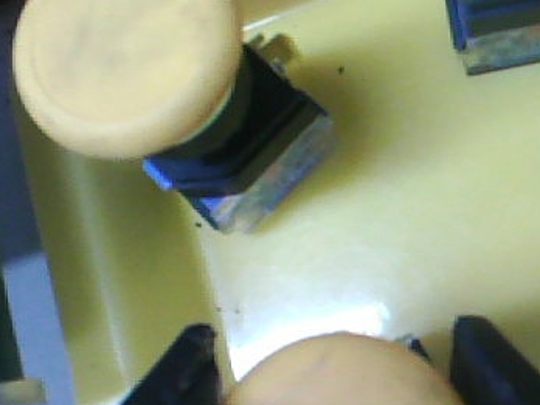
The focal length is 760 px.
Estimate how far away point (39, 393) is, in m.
0.134
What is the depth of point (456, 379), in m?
0.107
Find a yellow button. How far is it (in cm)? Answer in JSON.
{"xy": [128, 34], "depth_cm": 11.9}
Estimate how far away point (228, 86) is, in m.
0.120
